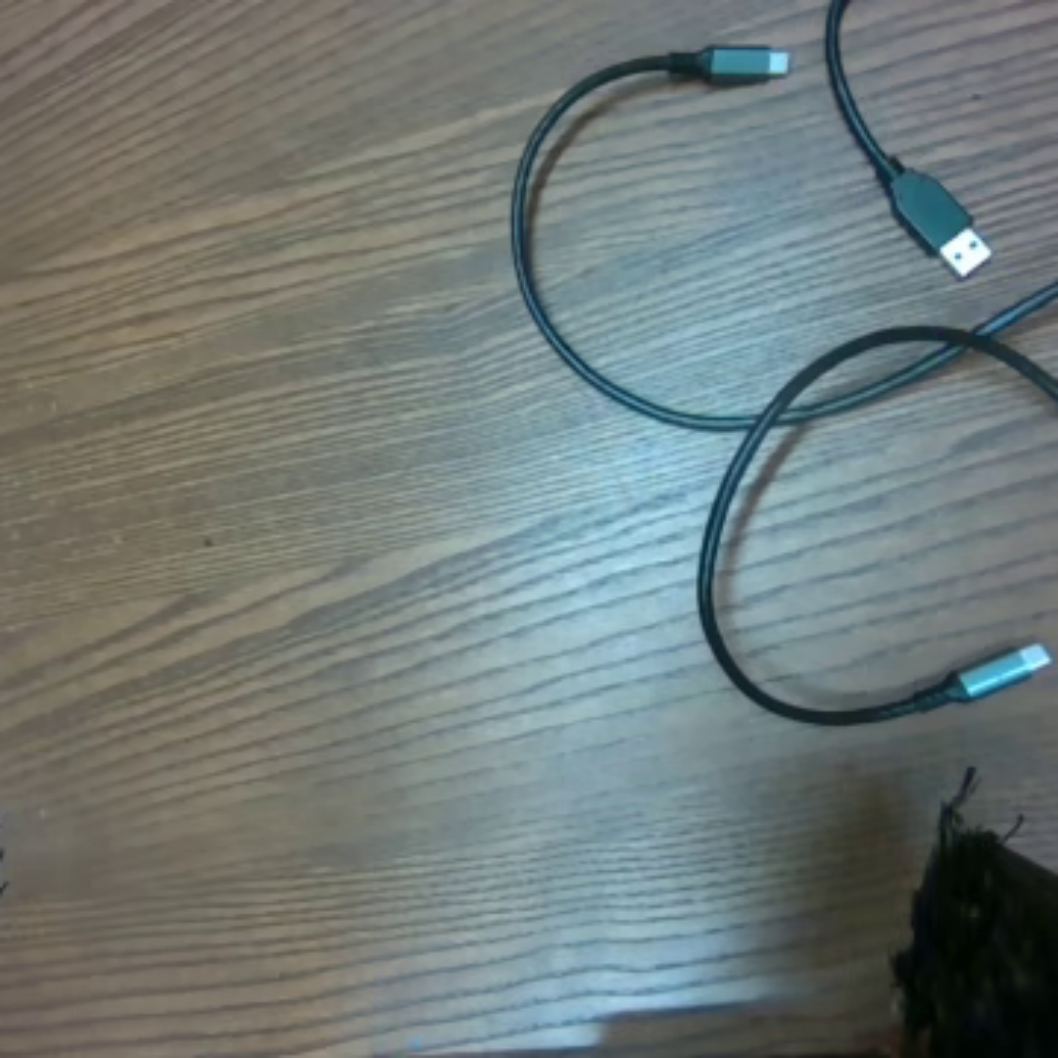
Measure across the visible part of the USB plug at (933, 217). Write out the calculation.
Actual span ≈ 4.2 cm
Opposite edges: (894, 178), (981, 265)
Span in pixels = √((981 − 894)² + (265 − 178)²) = 123 px
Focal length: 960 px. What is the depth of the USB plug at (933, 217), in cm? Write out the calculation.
Depth = focal length × actual span / span in pixels = 960 × 4.2 / 123 = 32.8 cm
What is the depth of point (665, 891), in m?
0.344
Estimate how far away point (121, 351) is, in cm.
42.0
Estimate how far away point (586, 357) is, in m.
0.360
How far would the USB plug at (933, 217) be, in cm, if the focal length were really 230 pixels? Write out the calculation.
Depth = focal length × actual span / span in pixels = 230 × 4.2 / 123 = 7.9 cm
